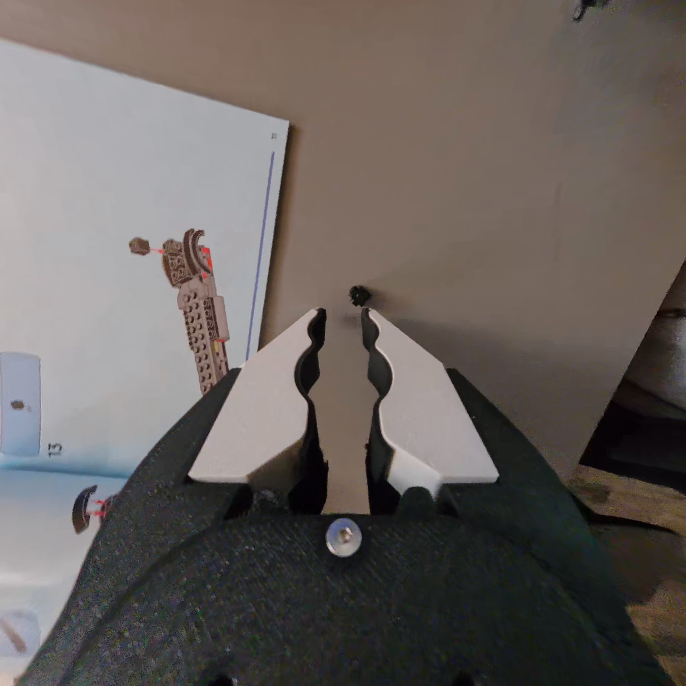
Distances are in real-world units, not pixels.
What is the distance between the spot at pixel (478, 301) and the spot at pixel (391, 25), measured point to point?
14.0 cm

camera to the spot at pixel (63, 273) distance pls
13.7 cm

What distance separates the spot at pixel (598, 27) from the camera?
14.3 cm

Answer this for the image: the spot at pixel (110, 195) closer to the camera than the spot at pixel (478, 301)?
Yes

Give me the range from the camera to the spot at pixel (341, 244).
15.2 cm

What's the depth of the spot at pixel (391, 25) in this frame?
13.2 cm

What's the as-the-crow-flies distance from the spot at pixel (490, 108) to the spot at pixel (63, 273)?
22.5 cm

